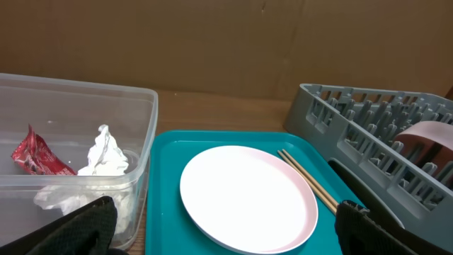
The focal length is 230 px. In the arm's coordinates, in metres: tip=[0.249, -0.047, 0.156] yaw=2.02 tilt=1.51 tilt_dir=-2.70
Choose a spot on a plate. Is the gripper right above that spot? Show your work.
Plate: pixel (249, 200)
Where the gripper would land: below the picture
Error right in the picture ≈ 0.063 m
Error up in the picture ≈ 0.159 m
Picture right, in the arm's axes = (cos(yaw), sin(yaw)) = (cos(2.02), sin(2.02)) = (-0.434, 0.901)
Picture up, in the arm's axes = (-sin(yaw), cos(yaw)) = (-0.901, -0.434)
Move = error right × picture right + error up × picture up = 0.063 × (-0.434, 0.901) + 0.159 × (-0.901, -0.434) = (-0.171, -0.012) m
New position = tip + move = (0.249, -0.047) + (-0.171, -0.012) = (0.078, -0.059) m
Length of the move = √((-0.171)² + (-0.012)²) = 0.171 m
Lined up (within 0.02 m)? 0.171 ≥ 0.02, so no
